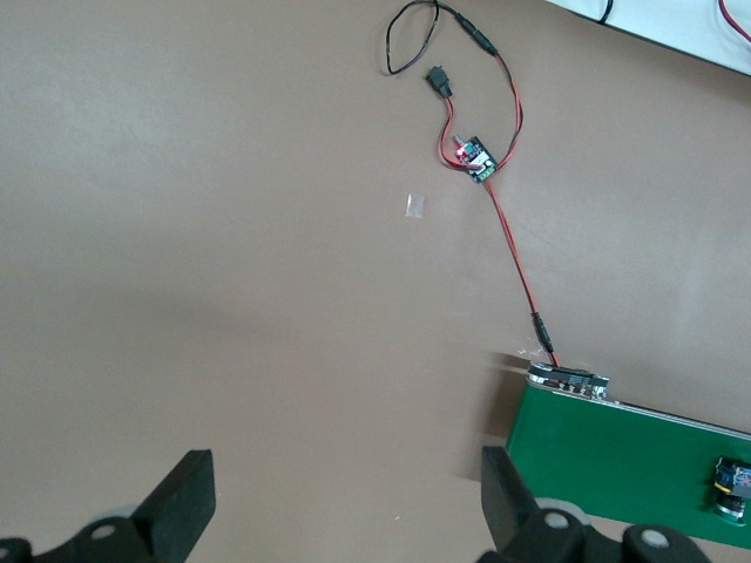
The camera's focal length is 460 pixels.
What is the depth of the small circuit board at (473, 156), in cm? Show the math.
Actual size ≈ 6.3 cm
Edge pixels: (458, 137), (488, 175)
Size in pixels = √((488 − 458)² + (175 − 137)²) = 48 px
Depth = focal length × actual size ÷ size in pixels = 460 × 6.3 ÷ 48 = 60.4 cm
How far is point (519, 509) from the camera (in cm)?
11.4
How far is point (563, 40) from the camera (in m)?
0.570
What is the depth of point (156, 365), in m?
0.592
